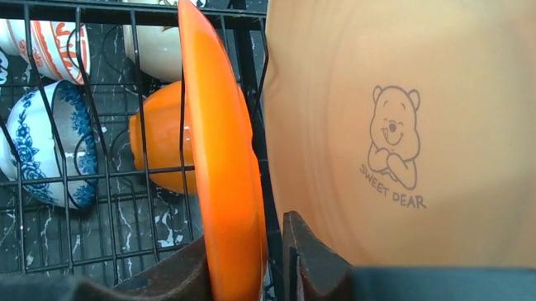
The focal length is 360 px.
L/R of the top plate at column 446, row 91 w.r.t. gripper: right
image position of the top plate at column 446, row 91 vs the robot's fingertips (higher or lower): higher
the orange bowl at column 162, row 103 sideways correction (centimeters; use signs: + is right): -9.6
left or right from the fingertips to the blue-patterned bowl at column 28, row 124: left
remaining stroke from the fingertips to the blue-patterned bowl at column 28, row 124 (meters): 0.129
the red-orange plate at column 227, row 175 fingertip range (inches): 2.1
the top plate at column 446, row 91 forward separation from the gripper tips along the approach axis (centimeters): 1.1
